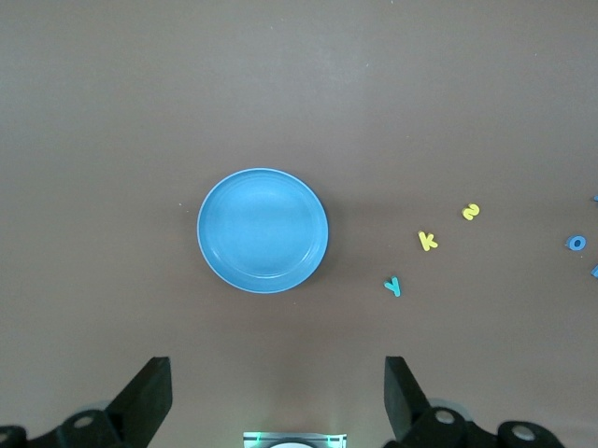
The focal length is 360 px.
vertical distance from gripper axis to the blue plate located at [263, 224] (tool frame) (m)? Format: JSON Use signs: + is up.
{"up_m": 0.033}

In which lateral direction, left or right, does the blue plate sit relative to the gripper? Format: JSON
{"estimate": "left"}

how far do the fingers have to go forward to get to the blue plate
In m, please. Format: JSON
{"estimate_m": 0.403}

